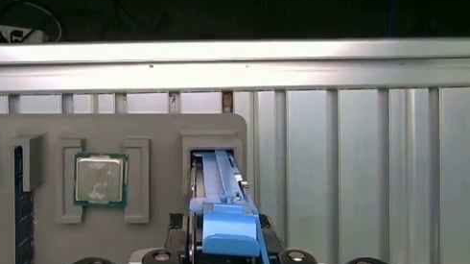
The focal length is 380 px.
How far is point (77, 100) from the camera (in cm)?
28.4
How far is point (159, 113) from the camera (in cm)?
28.1
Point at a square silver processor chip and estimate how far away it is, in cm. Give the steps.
Position in the image: (100, 173)
Edge pixels: (99, 155), (99, 204)
Span in pixels = 204 - 155 = 49 px
True span ≈ 3.4 cm
Depth = focal length × true span / span in pixels = 380 × 3.4 / 49 = 26.4 cm
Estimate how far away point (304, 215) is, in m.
0.290
